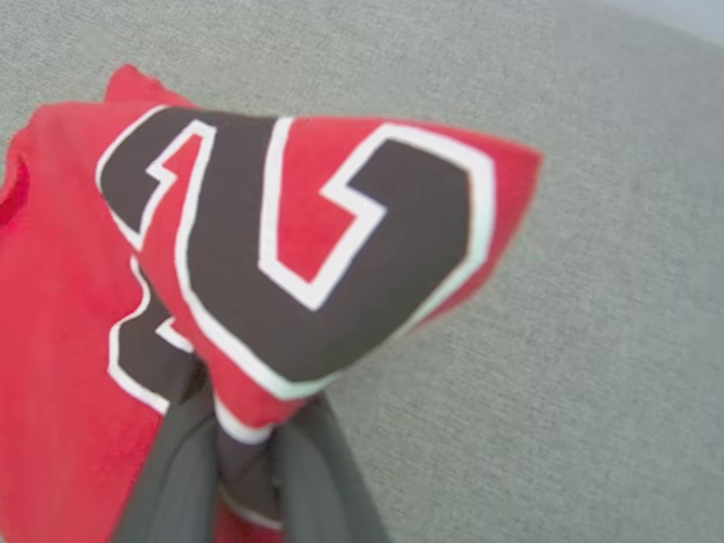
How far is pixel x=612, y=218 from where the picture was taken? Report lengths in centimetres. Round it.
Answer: Close to 28 cm.
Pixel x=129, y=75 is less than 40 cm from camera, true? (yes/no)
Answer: yes
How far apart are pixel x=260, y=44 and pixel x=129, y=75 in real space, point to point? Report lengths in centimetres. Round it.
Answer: Close to 7 cm.
